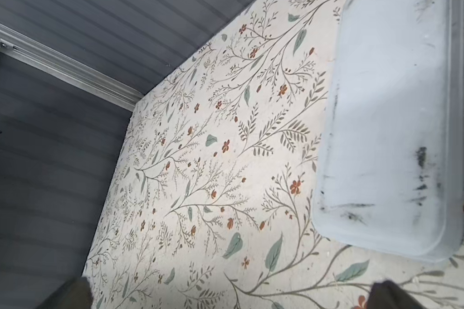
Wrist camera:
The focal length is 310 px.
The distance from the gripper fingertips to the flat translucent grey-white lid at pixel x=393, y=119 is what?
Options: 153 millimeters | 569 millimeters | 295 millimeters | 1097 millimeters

153 millimeters

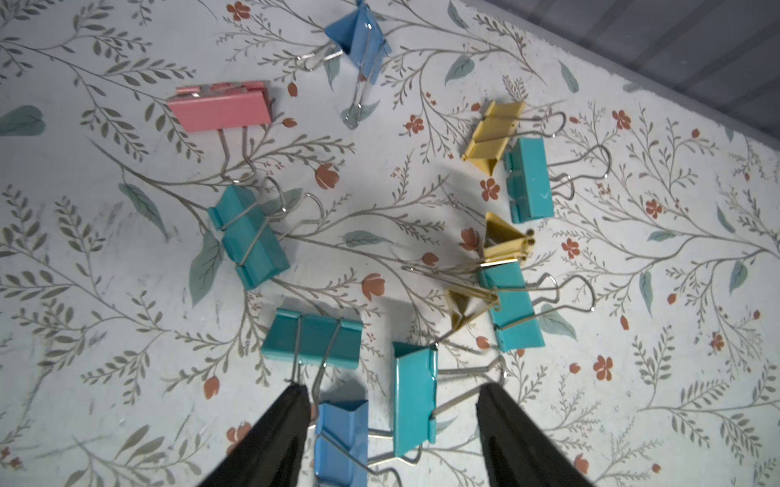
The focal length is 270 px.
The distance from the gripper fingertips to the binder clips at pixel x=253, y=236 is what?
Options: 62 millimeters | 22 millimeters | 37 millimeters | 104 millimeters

104 millimeters

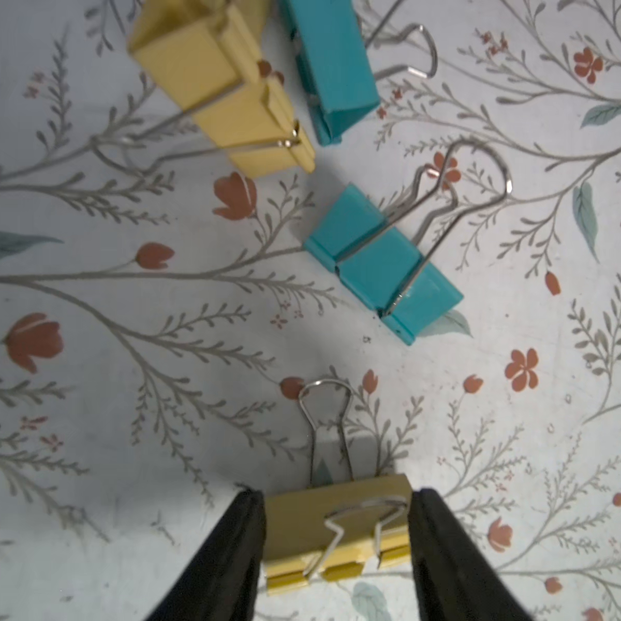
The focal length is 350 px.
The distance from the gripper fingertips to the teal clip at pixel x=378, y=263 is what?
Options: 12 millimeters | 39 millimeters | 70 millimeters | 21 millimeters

70 millimeters

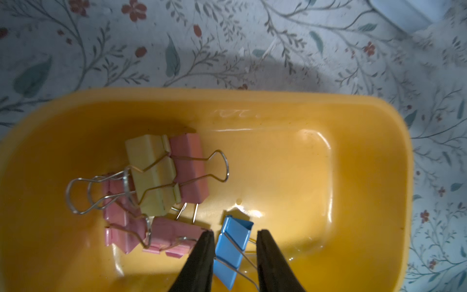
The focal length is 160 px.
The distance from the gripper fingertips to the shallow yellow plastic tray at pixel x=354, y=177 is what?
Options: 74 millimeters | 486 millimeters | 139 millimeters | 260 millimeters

139 millimeters

